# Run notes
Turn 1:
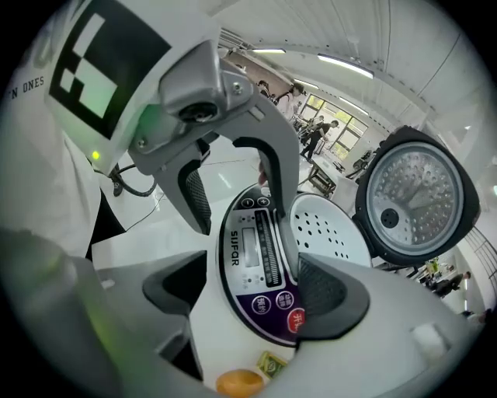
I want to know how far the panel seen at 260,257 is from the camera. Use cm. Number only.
10.2
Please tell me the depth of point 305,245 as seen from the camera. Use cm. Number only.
20.3
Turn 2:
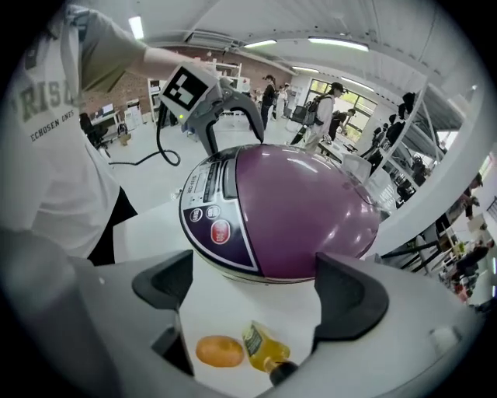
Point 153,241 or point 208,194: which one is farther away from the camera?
point 153,241
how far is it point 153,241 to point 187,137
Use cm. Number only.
272.6
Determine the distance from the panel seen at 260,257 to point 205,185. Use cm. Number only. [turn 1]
155.9
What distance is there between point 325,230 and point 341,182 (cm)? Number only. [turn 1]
80.1
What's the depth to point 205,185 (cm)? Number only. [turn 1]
151.1
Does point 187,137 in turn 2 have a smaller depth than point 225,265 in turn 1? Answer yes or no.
no
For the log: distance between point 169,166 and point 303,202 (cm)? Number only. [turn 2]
211.3
